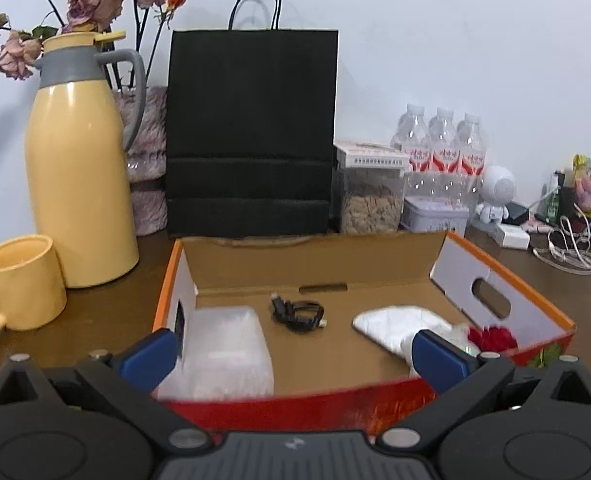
Question: I want to know how far the spot at pixel 408,1 is from the camera. Tell me briefly.
Answer: It's 53.2 cm away.

Question: Order the spot at pixel 232,359 and the spot at pixel 290,439 by distance to the camera: which is closest? Tell me briefly.
Answer: The nearer one is the spot at pixel 290,439.

Question: Estimate the distance from the camera to the spot at pixel 510,320. Tell me briefly.
Answer: It's roughly 31.1 cm from the lens.

